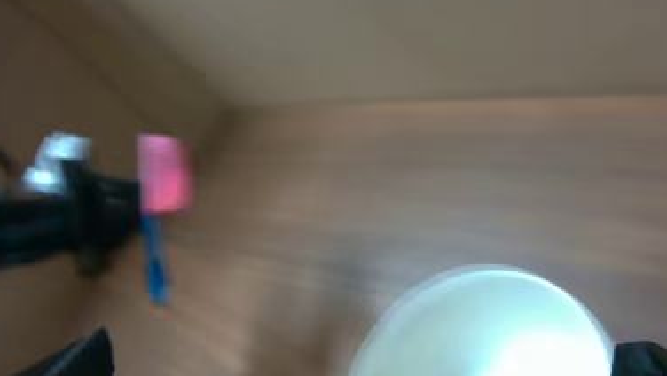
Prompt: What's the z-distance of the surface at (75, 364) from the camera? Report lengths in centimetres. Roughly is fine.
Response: Close to 9 cm.

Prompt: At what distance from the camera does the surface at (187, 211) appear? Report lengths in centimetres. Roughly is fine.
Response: Maybe 93 cm.

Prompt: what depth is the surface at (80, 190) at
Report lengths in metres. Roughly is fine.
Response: It's about 0.52 m away.

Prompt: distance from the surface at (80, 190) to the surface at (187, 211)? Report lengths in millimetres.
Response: That's roughly 417 mm.

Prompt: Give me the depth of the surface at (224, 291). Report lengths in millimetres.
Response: Looks like 734 mm.

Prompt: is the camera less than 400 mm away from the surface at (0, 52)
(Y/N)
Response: N

